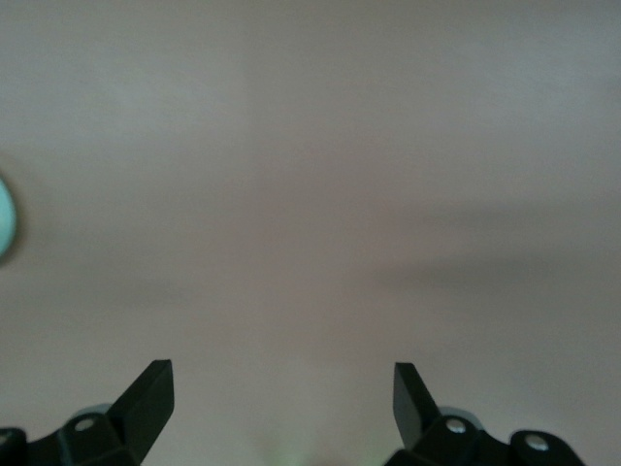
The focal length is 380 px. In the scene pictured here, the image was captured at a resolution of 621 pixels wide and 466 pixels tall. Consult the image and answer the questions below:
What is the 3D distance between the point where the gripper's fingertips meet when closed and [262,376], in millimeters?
469

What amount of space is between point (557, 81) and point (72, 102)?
64.5 centimetres

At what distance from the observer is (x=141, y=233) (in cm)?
54.6

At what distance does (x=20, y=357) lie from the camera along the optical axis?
1.968ft

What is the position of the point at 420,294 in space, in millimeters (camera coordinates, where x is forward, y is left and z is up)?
(557, -160, -89)

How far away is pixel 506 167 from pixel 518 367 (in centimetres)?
31.3

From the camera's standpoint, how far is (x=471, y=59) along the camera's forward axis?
18.89 inches

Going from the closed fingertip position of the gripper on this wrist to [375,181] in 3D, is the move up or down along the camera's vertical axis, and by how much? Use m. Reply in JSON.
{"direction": "up", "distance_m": 0.133}

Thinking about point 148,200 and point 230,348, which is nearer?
point 148,200

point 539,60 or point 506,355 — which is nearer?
point 539,60

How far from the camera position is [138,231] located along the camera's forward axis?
1.789 feet

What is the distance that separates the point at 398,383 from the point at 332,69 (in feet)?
1.44

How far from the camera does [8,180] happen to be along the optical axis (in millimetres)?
532

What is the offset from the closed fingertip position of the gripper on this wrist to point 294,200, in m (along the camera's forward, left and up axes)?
(0.363, 0.015, 0.107)

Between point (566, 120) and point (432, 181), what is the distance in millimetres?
190

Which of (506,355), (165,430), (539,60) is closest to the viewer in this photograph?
(539,60)

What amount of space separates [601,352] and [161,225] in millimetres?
691

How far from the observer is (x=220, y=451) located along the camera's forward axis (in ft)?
2.08

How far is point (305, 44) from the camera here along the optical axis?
18.90 inches

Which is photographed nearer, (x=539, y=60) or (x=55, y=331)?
(x=539, y=60)

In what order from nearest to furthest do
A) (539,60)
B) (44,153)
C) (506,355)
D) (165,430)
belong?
(539,60)
(44,153)
(506,355)
(165,430)

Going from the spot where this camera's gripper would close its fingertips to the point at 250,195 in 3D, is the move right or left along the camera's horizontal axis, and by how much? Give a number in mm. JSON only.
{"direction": "left", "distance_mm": 76}

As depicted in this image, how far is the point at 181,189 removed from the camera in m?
0.53

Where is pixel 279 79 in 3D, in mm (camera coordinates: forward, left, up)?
(490, 43, 204)

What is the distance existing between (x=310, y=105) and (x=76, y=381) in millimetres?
573

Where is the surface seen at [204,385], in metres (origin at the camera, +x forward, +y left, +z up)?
(0.604, 0.176, -0.245)

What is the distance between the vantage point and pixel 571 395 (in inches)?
23.23
